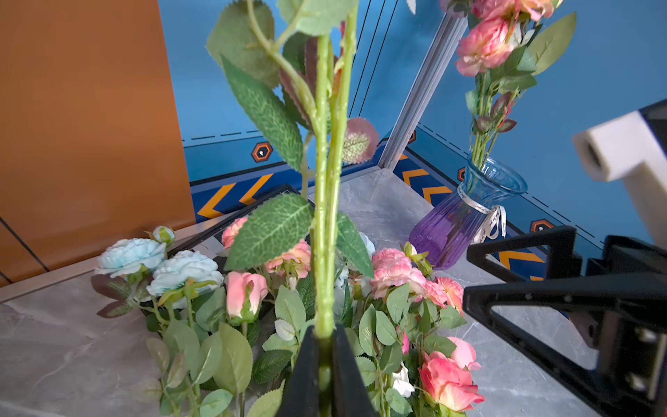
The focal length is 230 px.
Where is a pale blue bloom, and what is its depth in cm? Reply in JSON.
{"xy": [130, 254], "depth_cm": 26.4}
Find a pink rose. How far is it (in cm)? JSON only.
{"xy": [464, 355], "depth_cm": 33.5}
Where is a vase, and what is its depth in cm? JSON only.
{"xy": [445, 230], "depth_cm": 45.7}
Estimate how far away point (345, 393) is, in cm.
6.3
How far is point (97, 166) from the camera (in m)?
0.30
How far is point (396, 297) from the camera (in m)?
0.32
